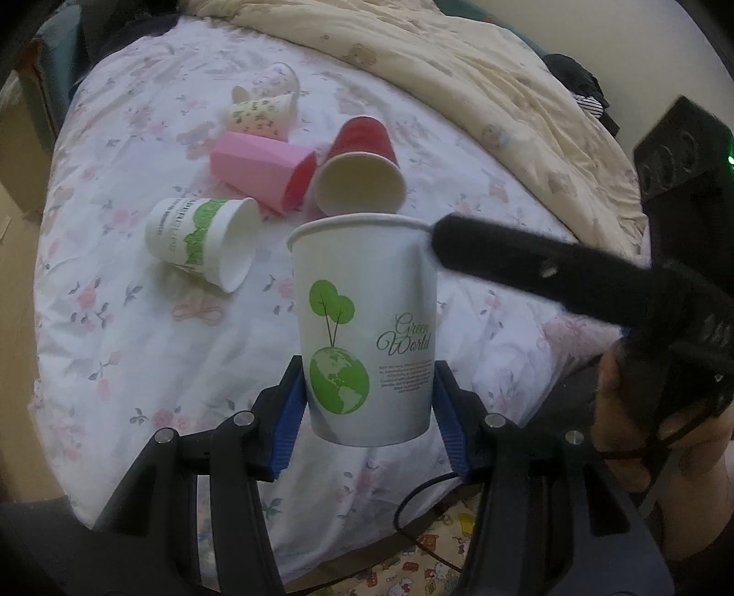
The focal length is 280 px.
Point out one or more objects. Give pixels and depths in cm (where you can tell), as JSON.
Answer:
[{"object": "cream quilt", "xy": [458, 82], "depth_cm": 40.0}, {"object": "white paper cup", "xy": [364, 328], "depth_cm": 9.0}, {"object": "green band", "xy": [204, 241]}, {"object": "small patterned cup", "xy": [261, 114], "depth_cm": 23.3}, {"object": "floral sheet", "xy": [137, 348], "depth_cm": 16.5}, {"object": "red cup", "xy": [362, 172], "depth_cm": 23.0}]

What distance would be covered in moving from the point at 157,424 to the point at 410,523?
0.879 ft

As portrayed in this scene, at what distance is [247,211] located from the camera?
0.640ft

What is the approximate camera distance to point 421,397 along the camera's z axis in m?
0.10

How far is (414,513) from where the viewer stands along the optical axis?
21.4 cm

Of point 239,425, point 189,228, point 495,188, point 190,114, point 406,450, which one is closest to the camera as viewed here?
point 239,425

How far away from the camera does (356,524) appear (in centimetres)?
17.1

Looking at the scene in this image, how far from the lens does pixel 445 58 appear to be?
435 millimetres

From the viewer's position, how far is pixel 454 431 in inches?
3.17

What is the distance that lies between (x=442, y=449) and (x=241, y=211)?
10.10 inches

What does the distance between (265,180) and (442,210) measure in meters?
0.22

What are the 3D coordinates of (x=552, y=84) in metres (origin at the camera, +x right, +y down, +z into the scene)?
(0.508, -0.583, 0.489)

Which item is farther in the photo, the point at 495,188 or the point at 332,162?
the point at 495,188

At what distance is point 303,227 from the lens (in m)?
0.09

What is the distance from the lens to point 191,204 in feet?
0.56

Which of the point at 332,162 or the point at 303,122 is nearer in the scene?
the point at 332,162

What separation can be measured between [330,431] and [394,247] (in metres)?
0.07

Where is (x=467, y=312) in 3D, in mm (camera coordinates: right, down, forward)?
(105, 19, 288)
